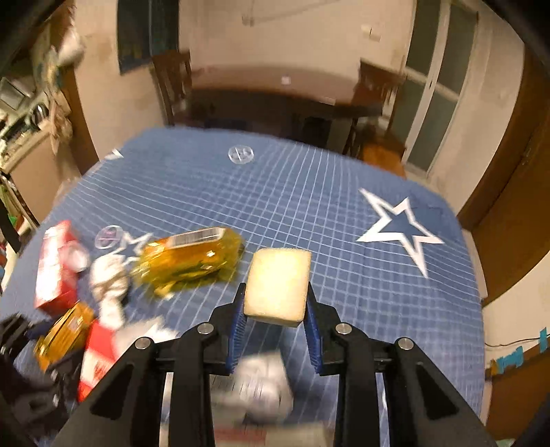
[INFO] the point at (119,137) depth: 108.3 cm.
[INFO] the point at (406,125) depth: 159.2 cm.
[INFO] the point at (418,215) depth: 31.4 cm.
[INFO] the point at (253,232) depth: 26.4 cm.
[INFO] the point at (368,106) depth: 76.4 cm.
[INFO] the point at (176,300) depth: 19.9 cm.
